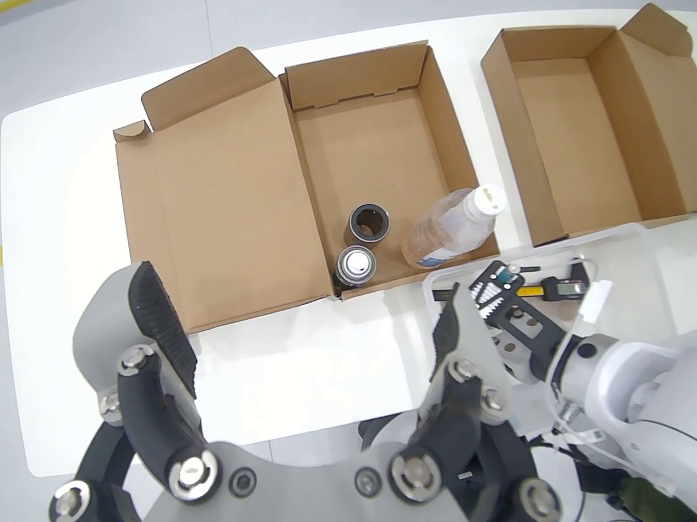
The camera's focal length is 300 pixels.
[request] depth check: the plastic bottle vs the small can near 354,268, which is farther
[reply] small can
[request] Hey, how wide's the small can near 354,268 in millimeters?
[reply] 45
